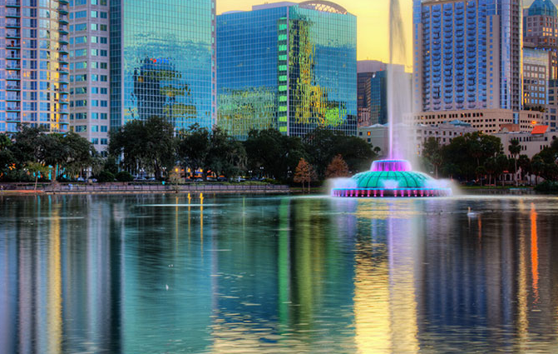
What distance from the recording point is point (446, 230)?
5082cm

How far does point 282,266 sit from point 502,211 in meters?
47.4

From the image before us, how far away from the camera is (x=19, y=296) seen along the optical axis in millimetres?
24860

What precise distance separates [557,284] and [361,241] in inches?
653

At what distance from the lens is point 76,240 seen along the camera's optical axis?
43705 mm

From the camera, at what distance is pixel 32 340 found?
62.0 feet

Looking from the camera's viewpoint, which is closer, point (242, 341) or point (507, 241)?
point (242, 341)

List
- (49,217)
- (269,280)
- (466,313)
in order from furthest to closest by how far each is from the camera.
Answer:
1. (49,217)
2. (269,280)
3. (466,313)

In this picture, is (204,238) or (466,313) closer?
(466,313)

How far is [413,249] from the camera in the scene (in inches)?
1533

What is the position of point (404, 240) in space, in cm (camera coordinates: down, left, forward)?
(351, -697, 4380)

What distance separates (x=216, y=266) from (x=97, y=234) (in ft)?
57.5

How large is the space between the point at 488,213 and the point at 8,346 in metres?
58.5

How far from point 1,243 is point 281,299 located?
23.1m

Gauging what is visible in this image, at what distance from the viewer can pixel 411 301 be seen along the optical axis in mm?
24026

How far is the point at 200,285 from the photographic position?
27.3 meters

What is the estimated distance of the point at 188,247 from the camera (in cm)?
4006

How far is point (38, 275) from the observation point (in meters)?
29.7

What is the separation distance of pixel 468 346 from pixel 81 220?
157 feet

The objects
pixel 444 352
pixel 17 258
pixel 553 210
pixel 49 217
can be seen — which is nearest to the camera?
pixel 444 352

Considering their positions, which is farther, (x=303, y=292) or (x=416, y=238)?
(x=416, y=238)

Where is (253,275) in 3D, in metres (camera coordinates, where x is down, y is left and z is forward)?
(3.73, 0.98, 29.74)

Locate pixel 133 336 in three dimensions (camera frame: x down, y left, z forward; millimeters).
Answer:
(3935, 3587, 19212)
